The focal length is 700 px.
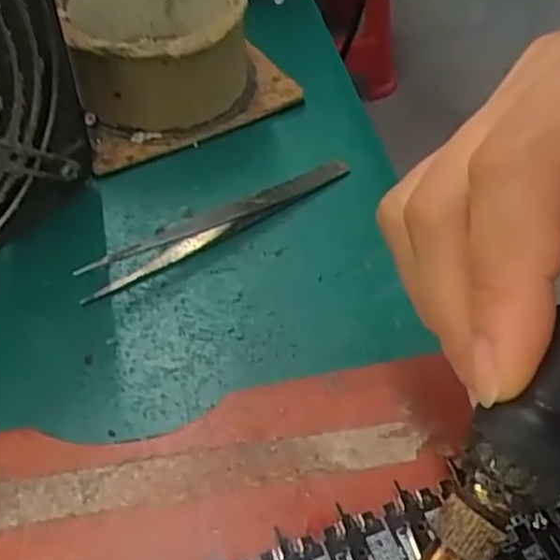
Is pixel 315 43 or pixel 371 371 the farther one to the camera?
pixel 315 43

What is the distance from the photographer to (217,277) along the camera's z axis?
10.71 inches

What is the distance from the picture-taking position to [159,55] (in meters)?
0.291

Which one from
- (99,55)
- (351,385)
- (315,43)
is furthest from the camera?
(315,43)

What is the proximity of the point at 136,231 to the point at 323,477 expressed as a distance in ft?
0.486

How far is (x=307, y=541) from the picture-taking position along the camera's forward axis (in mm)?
163

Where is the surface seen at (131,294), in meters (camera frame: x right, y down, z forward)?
(-0.056, 0.006, 0.266)

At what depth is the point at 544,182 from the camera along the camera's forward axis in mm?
119

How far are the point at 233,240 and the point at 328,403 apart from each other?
0.362 ft

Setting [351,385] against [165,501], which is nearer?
[165,501]

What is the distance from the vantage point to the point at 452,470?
0.176 m

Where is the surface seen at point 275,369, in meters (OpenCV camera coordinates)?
(-0.002, 0.032, 0.247)

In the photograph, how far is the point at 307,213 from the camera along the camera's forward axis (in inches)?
11.64

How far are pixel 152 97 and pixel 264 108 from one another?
0.188 ft

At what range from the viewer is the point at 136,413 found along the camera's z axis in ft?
0.764

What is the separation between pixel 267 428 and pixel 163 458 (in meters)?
0.028

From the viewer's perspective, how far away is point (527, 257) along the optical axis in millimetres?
121

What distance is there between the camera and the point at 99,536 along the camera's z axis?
0.549 ft

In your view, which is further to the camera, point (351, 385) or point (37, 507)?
point (351, 385)

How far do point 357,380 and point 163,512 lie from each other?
0.063 meters

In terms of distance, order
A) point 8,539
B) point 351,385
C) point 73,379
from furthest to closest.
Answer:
point 73,379
point 351,385
point 8,539

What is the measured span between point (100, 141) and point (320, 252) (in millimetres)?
115

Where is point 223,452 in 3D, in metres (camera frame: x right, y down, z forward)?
(-0.015, 0.045, 0.182)
